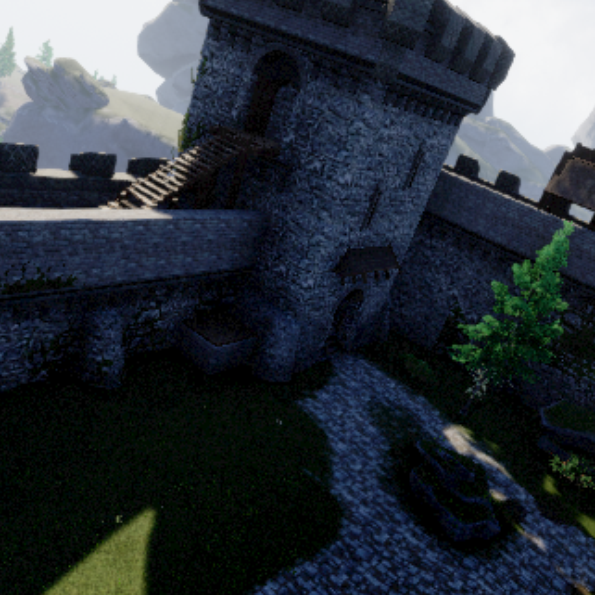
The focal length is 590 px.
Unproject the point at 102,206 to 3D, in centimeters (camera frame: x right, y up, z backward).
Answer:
(-769, 350, -2366)

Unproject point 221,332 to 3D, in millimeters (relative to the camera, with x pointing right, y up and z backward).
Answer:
(-3587, -1720, -27707)

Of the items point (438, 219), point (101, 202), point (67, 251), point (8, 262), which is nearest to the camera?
point (8, 262)

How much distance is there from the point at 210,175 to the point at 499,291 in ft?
48.0

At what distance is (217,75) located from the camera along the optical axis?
29.1 m

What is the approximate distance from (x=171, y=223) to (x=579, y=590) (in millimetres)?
20533

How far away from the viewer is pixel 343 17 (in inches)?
950

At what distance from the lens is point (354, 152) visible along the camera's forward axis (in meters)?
25.6

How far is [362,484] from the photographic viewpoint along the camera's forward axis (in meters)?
22.5

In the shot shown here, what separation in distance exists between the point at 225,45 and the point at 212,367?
14.9 meters

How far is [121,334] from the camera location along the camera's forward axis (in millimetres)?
23351

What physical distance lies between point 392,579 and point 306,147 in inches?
703

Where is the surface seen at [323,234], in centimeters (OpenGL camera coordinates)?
(113, 272, -2683)

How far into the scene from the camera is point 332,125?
25860mm

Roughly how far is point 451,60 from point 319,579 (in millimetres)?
21999

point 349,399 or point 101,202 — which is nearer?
point 101,202

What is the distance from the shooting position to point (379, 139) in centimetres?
2650

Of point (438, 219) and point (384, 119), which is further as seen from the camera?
point (438, 219)

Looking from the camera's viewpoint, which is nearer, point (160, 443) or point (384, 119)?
point (160, 443)

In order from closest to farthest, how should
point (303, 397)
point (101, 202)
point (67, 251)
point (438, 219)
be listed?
point (67, 251)
point (101, 202)
point (303, 397)
point (438, 219)

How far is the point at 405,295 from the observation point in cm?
4020

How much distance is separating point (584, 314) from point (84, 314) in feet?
88.4

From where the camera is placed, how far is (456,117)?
3167 cm
